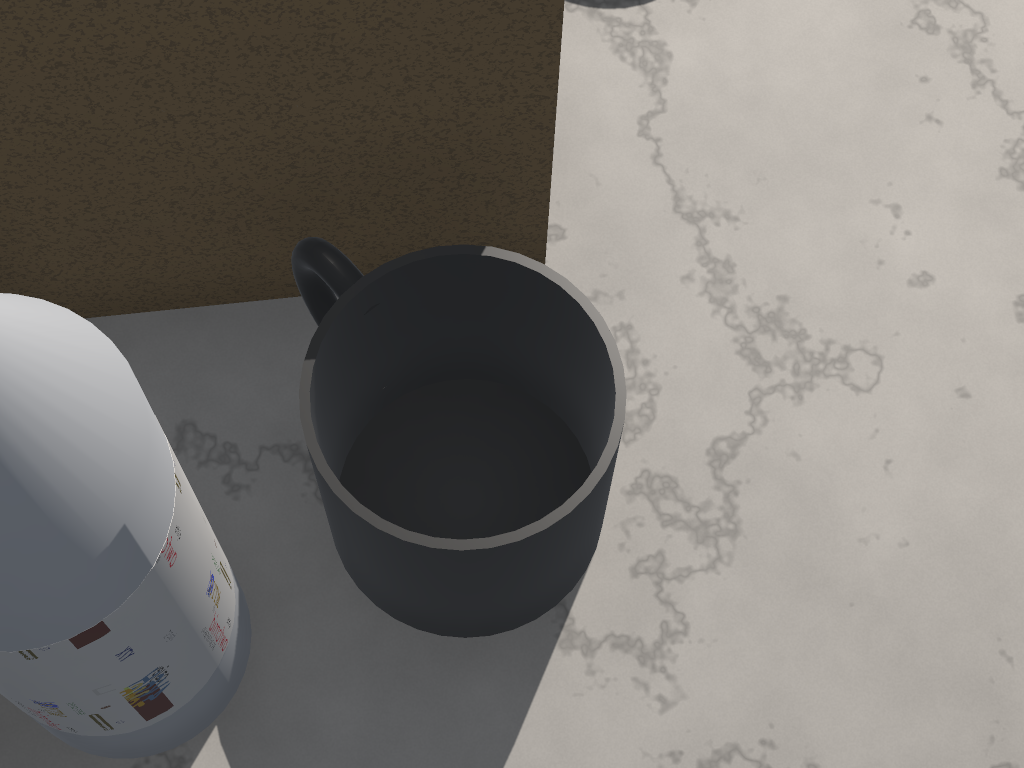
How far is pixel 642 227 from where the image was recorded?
2.051 feet

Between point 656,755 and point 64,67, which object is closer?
point 64,67

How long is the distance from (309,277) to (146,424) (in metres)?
0.160

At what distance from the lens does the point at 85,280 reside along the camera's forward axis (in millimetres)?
582

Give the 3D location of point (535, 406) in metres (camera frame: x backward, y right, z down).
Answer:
(-0.596, 0.008, 0.008)

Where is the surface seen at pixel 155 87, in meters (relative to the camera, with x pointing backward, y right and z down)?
(-0.478, -0.096, -0.080)

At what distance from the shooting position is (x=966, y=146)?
639 mm

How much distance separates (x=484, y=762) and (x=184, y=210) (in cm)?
19.6

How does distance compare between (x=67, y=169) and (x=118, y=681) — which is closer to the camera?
(x=118, y=681)

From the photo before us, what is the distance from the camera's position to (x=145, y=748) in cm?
54.4

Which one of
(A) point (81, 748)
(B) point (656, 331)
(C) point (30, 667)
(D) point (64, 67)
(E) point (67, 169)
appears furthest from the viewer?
(B) point (656, 331)

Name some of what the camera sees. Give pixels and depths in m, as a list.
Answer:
- mug (459, 430): 0.592 m

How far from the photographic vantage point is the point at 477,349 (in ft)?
1.883

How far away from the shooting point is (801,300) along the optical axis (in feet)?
2.020

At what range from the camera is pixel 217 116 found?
49.6 centimetres

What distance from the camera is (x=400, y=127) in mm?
514

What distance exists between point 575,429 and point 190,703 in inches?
6.06

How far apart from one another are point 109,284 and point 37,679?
0.179 meters
